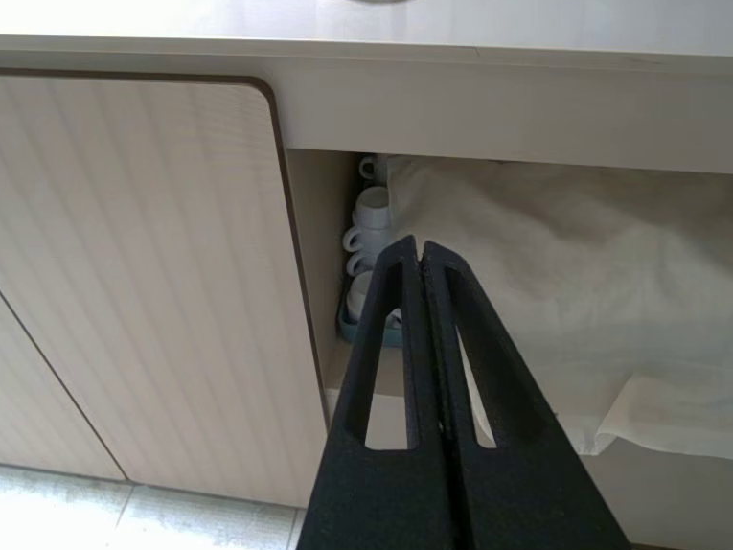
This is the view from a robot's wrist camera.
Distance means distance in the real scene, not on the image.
distance the spot at pixel <52, 406> and the spot at pixel <481, 230> Answer: Approximately 28.6 inches
I'm wondering how far the spot at pixel <382, 96> is from the spot at pixel <621, 476>. Answer: Approximately 26.1 inches
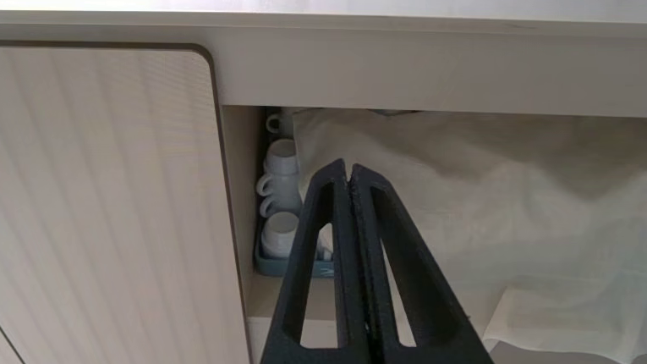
distance the spot at pixel <431, 153> and the spot at pixel <348, 35> Answer: Approximately 13.9 inches
I'm wondering how far the spot at pixel <143, 266> is from the spot at pixel <625, 134>. Answer: Approximately 28.4 inches
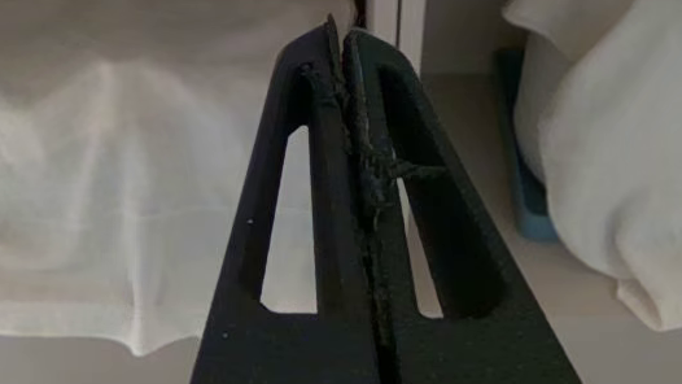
distance the spot at pixel <162, 297> and the spot at pixel <239, 7> Answer: Approximately 11.3 inches
I'm wondering how far the spot at pixel <667, 360> is from the spot at pixel <664, 227>. Answer: Approximately 5.9 inches
